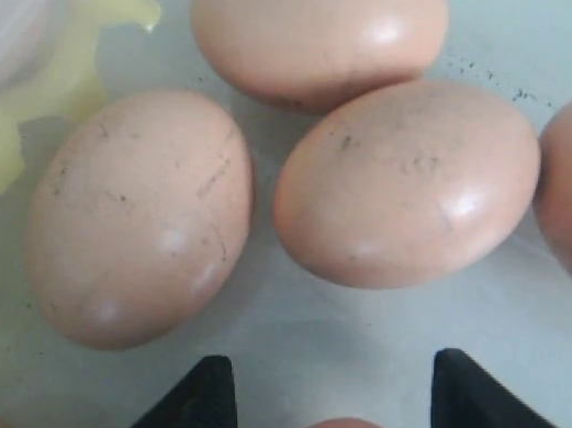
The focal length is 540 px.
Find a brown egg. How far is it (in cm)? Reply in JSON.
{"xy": [408, 183], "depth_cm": 9.9}
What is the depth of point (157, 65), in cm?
15.2
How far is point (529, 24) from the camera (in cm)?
15.3
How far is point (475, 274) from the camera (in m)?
0.141
